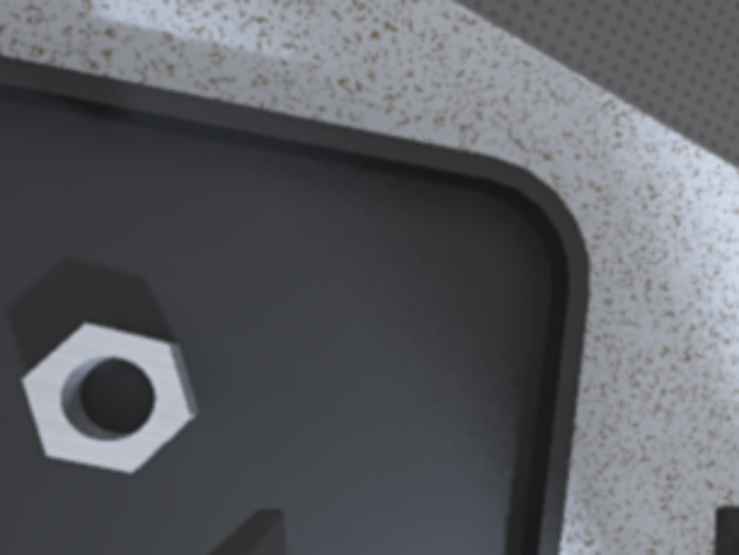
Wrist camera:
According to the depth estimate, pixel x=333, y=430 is 26.0 centimeters from the camera.
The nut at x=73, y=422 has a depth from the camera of 23.8 centimeters.
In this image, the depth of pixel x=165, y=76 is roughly 26.9 centimeters.
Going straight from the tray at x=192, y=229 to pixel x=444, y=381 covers 9.5 centimeters.
